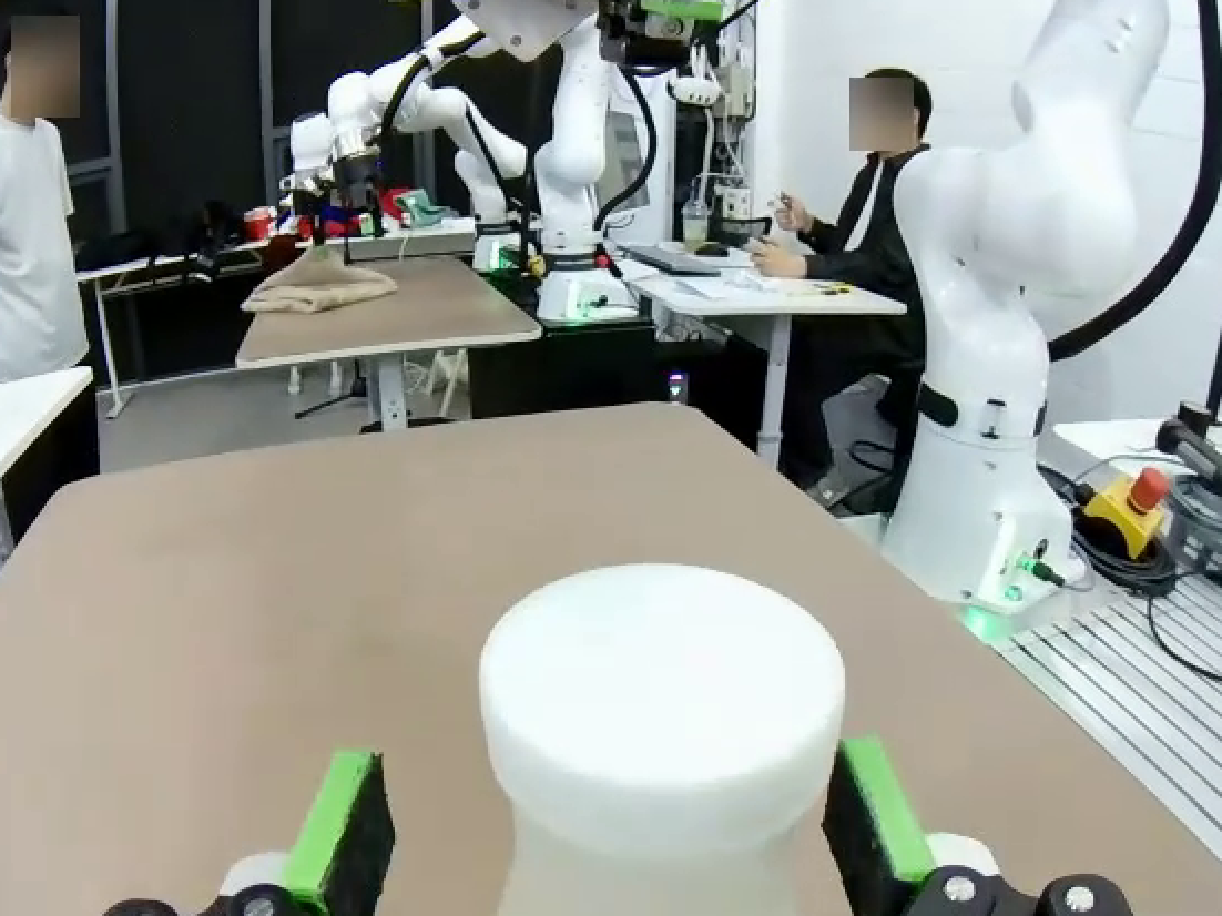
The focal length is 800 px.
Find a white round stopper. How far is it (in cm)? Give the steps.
Pixel: (662, 701)
Edge pixels: (484, 711), (841, 711)
Apparent size = 841 - 484 = 357 px
Actual size: about 4.7 cm
Distance from the camera = focal length * actual size / apparent size = 800 * 4.7 / 357 = 10.5 cm
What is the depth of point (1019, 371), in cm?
58.9
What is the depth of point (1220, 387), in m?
1.09
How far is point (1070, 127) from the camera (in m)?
0.48
